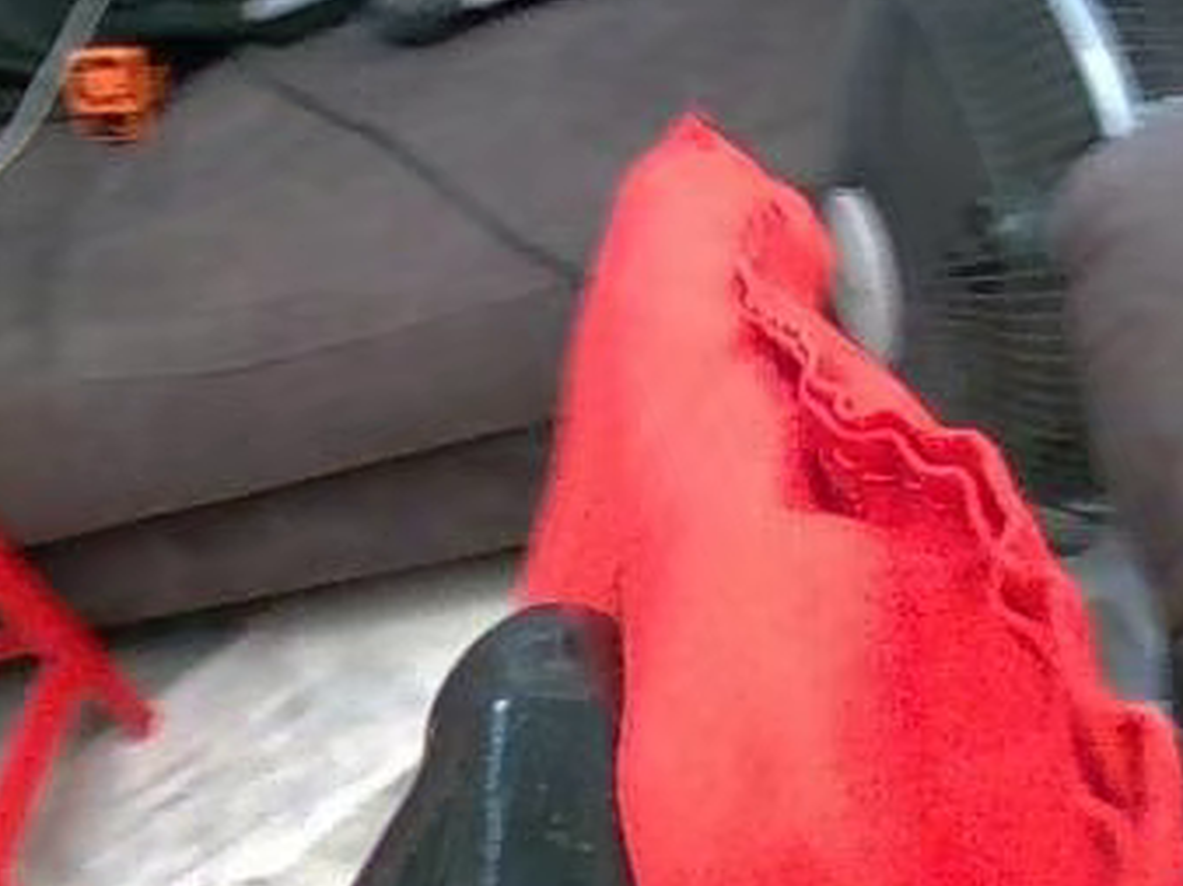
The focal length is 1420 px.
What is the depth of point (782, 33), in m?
0.939
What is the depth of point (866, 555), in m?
0.080
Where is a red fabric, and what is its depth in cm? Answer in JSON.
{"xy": [915, 849], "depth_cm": 6.6}
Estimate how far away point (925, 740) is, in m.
0.071
